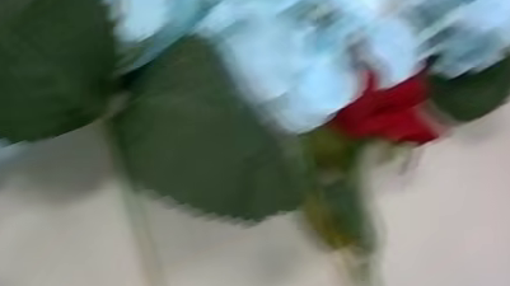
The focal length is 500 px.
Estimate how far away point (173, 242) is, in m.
0.29
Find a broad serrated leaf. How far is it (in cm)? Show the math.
Position in the image: (469, 95)
Edge pixels: (471, 72), (481, 115)
Size in the image = sqrt((481 - 471)^2 + (115 - 72)^2) = 44 px
Actual size ≈ 3.2 cm
Depth = focal length * actual size / size in the image = 500 * 3.2 / 44 = 36.4 cm
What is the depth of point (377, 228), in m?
0.33
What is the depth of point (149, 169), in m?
0.20
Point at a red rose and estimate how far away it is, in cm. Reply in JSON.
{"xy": [398, 113], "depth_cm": 29.4}
